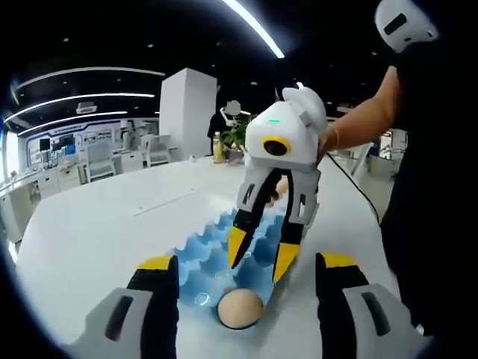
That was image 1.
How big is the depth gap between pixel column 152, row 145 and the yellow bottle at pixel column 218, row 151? approx. 128.3 centimeters
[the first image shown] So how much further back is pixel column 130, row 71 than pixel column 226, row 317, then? approx. 217.2 centimeters
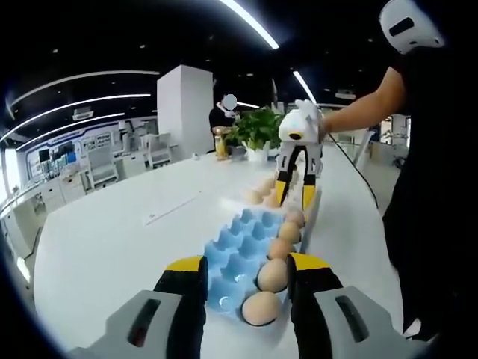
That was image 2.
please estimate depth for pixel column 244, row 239 approx. 25.2 centimeters
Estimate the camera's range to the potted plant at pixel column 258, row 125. approx. 80.5 centimeters
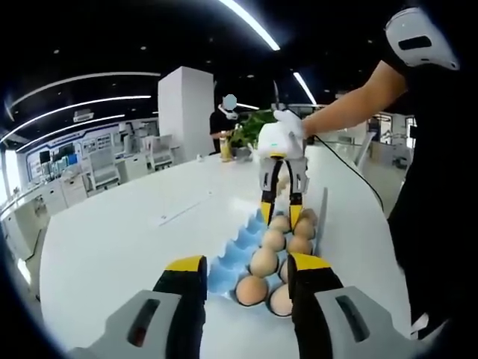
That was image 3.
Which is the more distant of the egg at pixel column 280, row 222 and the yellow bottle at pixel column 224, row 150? the yellow bottle
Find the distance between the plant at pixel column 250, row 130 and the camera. approx. 85.3 centimeters
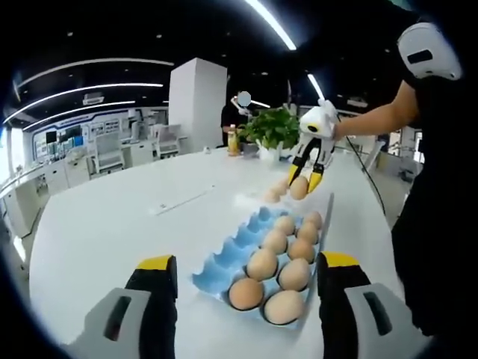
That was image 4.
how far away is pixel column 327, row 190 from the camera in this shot approx. 52.9 centimeters
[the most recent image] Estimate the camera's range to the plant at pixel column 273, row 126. approx. 79.0 centimeters
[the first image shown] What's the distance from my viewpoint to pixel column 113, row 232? approx. 24.6 centimeters
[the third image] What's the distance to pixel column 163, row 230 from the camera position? approx. 34.6 centimeters
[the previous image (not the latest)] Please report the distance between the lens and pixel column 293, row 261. approx. 9.4 centimeters
